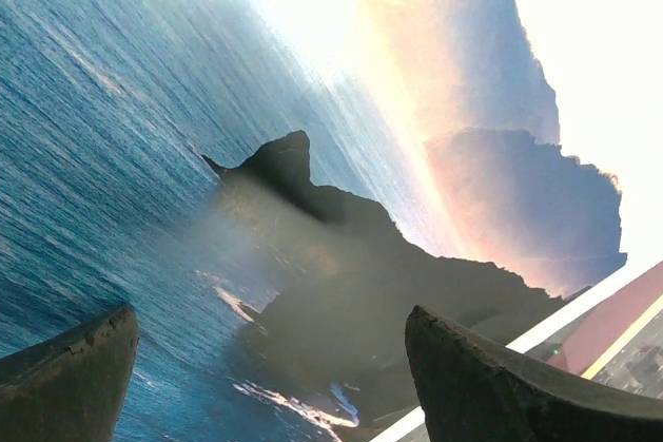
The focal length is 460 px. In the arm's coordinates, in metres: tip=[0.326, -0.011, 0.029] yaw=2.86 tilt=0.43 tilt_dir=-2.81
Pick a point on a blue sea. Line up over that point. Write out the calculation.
Blue sea: pixel (34, 111)
Going straight down, the gripper lands at: (254, 284)
Error right in the picture ~ -0.053 m
Error up in the picture ~ 0.068 m
Picture right, in the arm's axes = (cos(yaw), sin(yaw)) = (cos(2.86), sin(2.86)) = (-0.961, 0.278)
Picture up, in the arm's axes = (-sin(yaw), cos(yaw)) = (-0.278, -0.961)
Move = error right * picture right + error up * picture up = -0.053 * (-0.961, 0.278) + 0.068 * (-0.278, -0.961) = (0.032, -0.080) m
Goal = tip + move = (0.326, -0.011) + (0.032, -0.080) = (0.358, -0.091) m
Length of the move = sqrt(0.032**2 + (-0.080)**2) = 0.086 m
Already lined up (within 0.02 m)? 0.086 >= 0.02, so no
